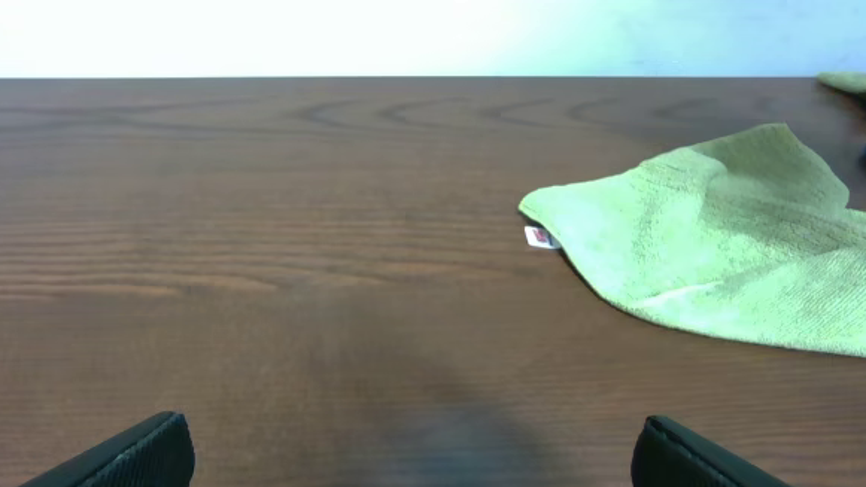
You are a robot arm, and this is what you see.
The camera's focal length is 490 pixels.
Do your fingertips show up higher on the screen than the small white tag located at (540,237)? No.
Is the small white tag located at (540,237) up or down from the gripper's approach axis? Down.
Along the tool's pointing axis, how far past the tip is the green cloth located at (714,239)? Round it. About 0.28 meters.
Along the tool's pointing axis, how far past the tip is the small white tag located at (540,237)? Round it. About 0.27 meters.
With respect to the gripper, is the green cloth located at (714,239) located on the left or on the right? Right.
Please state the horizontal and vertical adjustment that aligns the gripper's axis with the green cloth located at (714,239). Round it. Right: 0.24 meters, then down: 0.07 meters.
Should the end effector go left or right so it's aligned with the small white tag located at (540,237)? Right.
